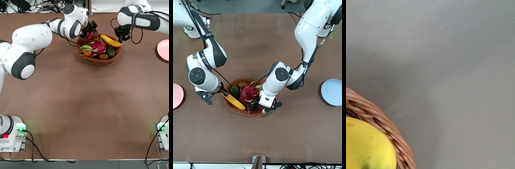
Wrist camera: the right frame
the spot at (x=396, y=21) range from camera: 10 in
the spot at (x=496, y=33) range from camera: 11 in
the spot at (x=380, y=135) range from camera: 6 in
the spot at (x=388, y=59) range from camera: 11 in
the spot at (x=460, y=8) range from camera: 11 in
